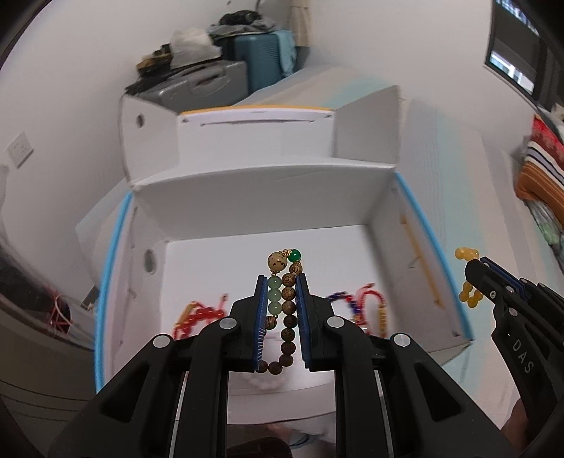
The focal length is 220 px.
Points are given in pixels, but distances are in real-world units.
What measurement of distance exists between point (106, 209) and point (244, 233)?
0.342 meters

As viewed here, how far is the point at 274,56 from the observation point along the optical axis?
0.759m

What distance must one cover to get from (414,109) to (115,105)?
1.234 meters

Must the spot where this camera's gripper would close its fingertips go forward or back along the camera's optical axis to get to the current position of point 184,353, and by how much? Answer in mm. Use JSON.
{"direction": "back", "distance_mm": 66}

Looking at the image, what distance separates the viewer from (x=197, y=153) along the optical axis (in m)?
0.410

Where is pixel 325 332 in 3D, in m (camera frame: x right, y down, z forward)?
(0.017, 0.038, 0.074)

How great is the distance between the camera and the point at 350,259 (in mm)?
301

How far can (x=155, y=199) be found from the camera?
233mm

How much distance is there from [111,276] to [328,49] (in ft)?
4.362

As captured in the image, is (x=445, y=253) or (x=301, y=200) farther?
(x=445, y=253)

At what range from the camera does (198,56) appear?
542mm

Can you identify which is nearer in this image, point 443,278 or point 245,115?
point 443,278

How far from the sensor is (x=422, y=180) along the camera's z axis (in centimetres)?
44.5

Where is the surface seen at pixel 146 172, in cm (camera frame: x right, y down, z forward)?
(-18.2, -8.2, 24.8)

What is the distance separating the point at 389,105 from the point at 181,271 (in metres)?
0.375

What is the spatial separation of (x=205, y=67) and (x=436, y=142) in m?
0.893

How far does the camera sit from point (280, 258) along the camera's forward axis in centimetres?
12.5

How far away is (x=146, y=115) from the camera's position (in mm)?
238

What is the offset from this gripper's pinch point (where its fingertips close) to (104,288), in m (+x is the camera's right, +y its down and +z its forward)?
(-0.158, 0.016, 0.012)

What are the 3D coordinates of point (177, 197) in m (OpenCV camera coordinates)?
(-0.123, -0.041, 0.238)

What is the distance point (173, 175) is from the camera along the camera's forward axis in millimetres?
218

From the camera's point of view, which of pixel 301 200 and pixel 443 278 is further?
pixel 301 200

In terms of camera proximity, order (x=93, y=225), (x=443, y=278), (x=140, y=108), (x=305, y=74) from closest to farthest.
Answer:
(x=443, y=278) < (x=140, y=108) < (x=93, y=225) < (x=305, y=74)

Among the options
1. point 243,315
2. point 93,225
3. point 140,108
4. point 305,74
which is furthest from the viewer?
point 305,74

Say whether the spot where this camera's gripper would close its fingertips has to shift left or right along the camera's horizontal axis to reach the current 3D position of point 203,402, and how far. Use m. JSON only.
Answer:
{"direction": "left", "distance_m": 0.020}

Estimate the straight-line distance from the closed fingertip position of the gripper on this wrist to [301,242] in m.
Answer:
0.188

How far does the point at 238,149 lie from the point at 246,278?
0.906 ft
